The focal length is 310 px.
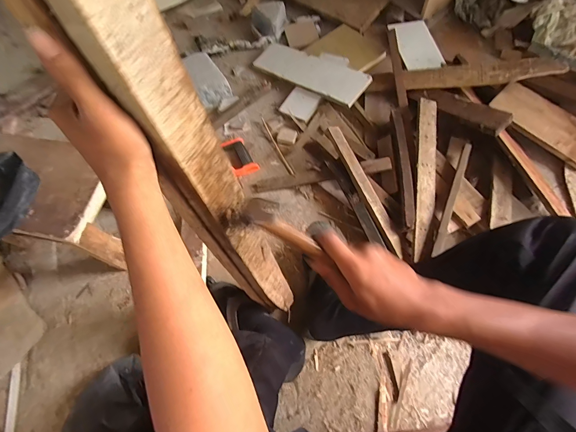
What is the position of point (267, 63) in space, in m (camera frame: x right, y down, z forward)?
(-0.069, -0.515, 1.059)

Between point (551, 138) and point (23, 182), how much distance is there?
1.275 metres

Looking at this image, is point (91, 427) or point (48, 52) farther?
point (91, 427)

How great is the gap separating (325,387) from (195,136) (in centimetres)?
63.7

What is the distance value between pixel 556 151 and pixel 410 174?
417 mm

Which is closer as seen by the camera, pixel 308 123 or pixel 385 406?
pixel 385 406

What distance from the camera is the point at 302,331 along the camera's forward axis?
706 mm

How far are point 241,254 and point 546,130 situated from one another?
0.917m

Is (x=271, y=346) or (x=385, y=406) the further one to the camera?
(x=385, y=406)

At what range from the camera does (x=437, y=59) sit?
3.336 feet

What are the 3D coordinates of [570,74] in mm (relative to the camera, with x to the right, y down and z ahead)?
(754, -379, 836)

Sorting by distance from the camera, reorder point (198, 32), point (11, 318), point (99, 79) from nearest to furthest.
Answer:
point (99, 79) < point (11, 318) < point (198, 32)

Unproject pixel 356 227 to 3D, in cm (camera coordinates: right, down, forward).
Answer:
(17.8, 3.0, 80.8)

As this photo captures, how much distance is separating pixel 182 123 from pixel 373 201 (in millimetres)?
604

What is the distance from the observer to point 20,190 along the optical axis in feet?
2.045

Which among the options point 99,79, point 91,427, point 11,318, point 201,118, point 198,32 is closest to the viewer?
point 99,79

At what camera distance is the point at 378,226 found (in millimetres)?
772

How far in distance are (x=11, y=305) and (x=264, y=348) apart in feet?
2.295

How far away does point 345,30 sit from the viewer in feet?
3.625

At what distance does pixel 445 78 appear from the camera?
933 millimetres

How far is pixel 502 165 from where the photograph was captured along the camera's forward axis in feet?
2.654

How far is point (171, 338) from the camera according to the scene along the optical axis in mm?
232

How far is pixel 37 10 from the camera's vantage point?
0.644ft
